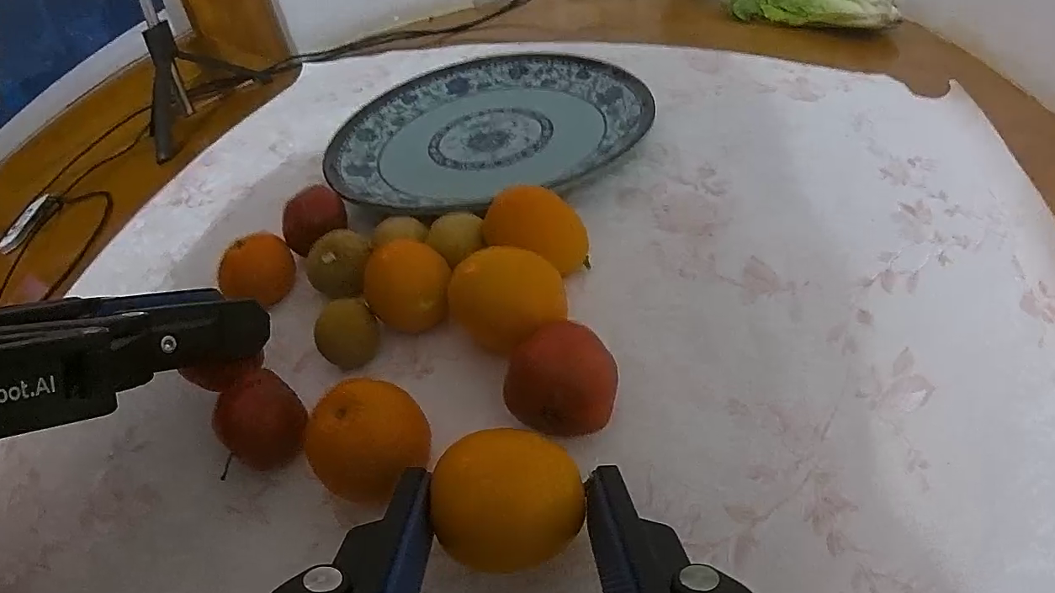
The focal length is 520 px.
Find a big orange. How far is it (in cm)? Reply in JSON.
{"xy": [507, 499], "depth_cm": 10.2}
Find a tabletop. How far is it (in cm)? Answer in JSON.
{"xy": [893, 305], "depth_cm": 15.6}
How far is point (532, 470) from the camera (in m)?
0.105
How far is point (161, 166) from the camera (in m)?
0.394
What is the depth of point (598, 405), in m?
0.137
